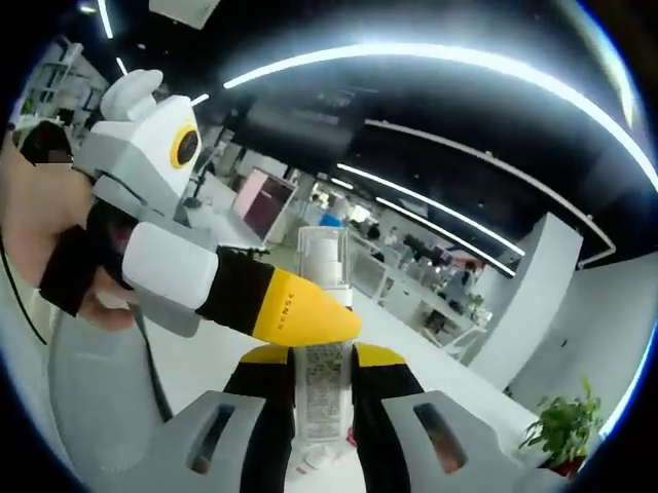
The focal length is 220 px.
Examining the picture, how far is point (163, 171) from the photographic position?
9.0 centimetres

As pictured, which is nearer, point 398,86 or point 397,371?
point 397,371

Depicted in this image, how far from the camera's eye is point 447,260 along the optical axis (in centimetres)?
460.8

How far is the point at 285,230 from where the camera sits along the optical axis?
387.8 cm

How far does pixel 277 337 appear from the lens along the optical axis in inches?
2.84

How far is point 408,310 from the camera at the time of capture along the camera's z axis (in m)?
2.31

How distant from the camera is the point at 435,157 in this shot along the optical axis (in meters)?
3.09

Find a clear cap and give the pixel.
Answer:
(324, 244)

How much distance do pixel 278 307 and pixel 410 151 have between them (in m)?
4.00

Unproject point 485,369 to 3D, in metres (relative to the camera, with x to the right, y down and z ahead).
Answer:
(2.031, 1.531, 1.879)

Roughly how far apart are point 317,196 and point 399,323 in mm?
4575

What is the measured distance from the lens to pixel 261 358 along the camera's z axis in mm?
84

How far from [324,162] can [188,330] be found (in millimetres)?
599

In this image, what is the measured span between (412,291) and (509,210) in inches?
100.19

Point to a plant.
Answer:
(560, 432)

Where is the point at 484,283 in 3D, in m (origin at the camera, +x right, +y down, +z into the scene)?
(3.824, 0.853, 4.169)

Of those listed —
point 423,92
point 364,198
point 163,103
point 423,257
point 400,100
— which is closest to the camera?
point 163,103

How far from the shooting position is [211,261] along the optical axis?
64mm

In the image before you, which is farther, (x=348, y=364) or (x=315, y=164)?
(x=315, y=164)
